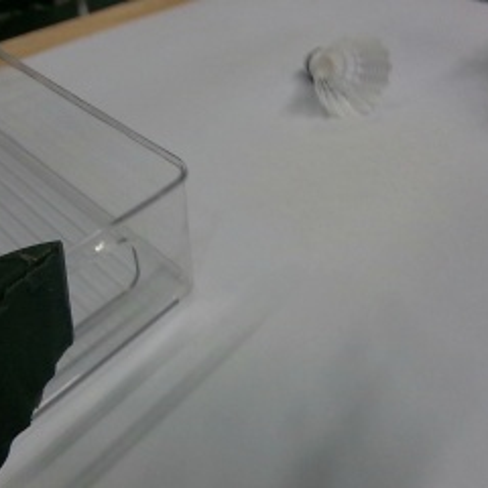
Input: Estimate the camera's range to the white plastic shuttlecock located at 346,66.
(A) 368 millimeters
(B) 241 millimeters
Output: A
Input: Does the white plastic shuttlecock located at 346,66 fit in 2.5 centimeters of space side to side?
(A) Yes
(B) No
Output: B
